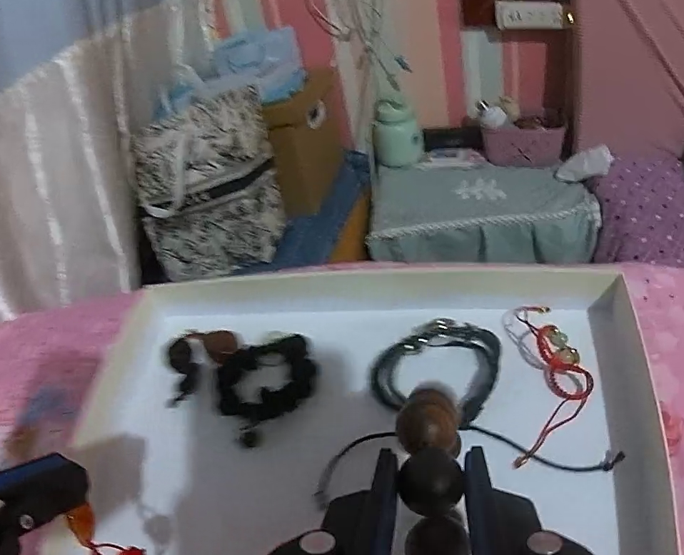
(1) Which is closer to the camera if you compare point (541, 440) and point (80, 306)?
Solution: point (541, 440)
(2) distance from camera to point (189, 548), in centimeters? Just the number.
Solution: 19.7
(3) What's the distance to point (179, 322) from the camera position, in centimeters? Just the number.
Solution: 32.4
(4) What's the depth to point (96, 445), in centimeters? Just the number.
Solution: 24.7
